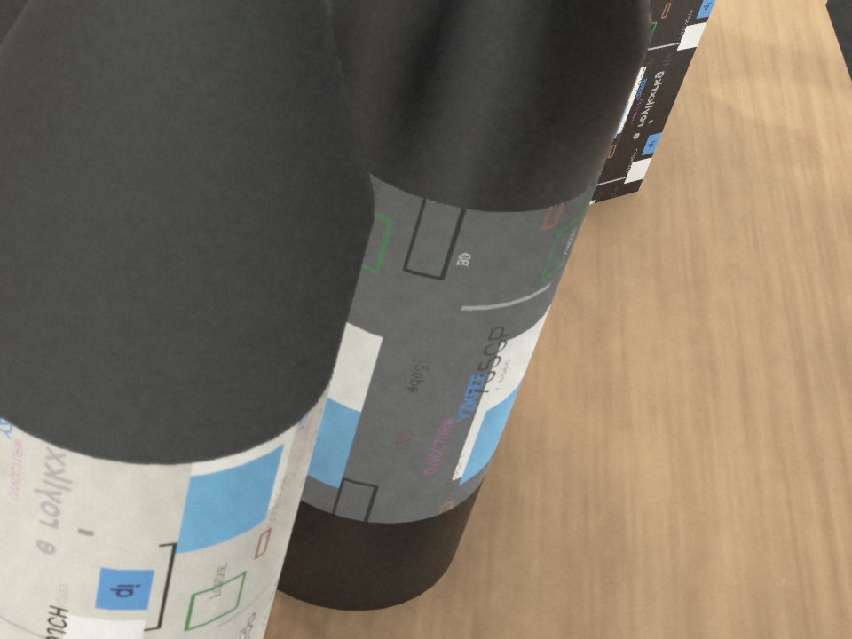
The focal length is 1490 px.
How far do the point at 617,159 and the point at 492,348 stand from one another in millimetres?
252

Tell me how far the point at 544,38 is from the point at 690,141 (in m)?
0.374

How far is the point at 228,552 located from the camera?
28.9 centimetres

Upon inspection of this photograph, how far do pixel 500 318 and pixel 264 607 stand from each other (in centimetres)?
9.4

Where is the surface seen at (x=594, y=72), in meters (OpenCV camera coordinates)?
(0.036, -0.054, 0.324)

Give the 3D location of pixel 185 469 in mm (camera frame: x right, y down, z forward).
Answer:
(-43, 27, 265)

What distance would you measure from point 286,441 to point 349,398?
10.4 cm

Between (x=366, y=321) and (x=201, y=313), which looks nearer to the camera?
(x=201, y=313)

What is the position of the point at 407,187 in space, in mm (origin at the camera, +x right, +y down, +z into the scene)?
(-4, -30, 339)

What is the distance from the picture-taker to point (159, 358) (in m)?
0.245

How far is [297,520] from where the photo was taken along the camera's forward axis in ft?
1.365

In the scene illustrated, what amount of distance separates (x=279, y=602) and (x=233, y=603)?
0.431 ft

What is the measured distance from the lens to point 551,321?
0.558m

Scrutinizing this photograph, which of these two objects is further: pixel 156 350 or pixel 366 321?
pixel 366 321

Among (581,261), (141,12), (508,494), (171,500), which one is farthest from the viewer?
(581,261)

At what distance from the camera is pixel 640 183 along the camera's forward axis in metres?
0.632

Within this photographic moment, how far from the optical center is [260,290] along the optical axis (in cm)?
24.3

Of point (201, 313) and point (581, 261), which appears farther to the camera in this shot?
point (581, 261)

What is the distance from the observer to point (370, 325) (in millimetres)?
366

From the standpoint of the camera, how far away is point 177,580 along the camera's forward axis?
0.939ft

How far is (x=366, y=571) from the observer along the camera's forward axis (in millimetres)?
425

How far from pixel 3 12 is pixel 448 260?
12.5cm

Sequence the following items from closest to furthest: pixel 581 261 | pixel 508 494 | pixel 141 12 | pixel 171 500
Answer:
1. pixel 141 12
2. pixel 171 500
3. pixel 508 494
4. pixel 581 261
